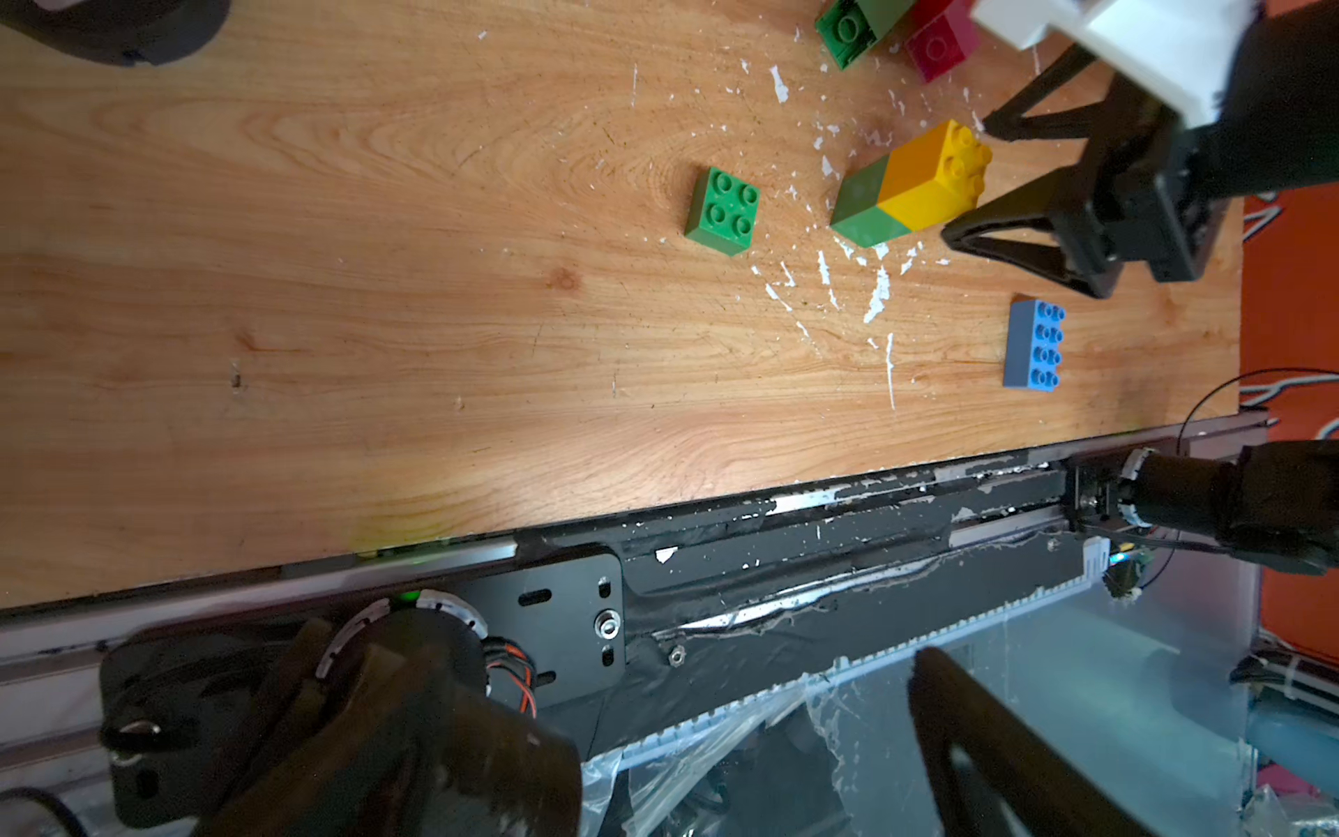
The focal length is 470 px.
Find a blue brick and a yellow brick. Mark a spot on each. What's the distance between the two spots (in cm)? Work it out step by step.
Blue brick: pixel (1034, 358), depth ≈ 35.2 cm
Yellow brick: pixel (932, 190), depth ≈ 24.2 cm
Difference across the image ≈ 15.4 cm
Depth difference = 35.2 - 24.2 = 11.0 cm
Total distance = √(difference across the image² + depth difference²) = √(15.4² + 11.0²) = 18.9 cm
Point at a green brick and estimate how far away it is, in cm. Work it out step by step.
Position in the image: (722, 213)
Opposite edges: (692, 204), (755, 219)
Span in the image = √((755 - 692)² + (219 - 204)²) = 65 px
True span ≈ 3.4 cm
Distance from the camera = focal length × true span / span in the image = 470 × 3.4 / 65 = 24.6 cm
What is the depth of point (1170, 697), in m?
0.49
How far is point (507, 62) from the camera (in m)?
0.22
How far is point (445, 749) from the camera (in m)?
0.14
